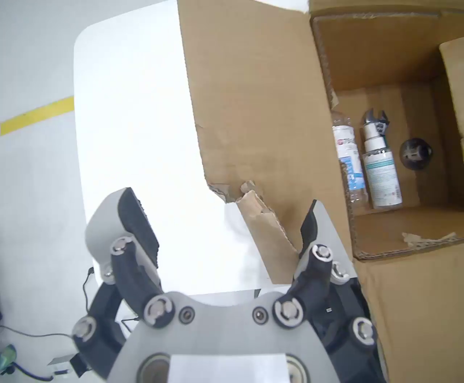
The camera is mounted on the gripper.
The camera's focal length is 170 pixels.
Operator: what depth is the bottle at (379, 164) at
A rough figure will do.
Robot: 26 centimeters
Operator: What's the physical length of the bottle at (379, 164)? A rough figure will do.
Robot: 15 centimeters
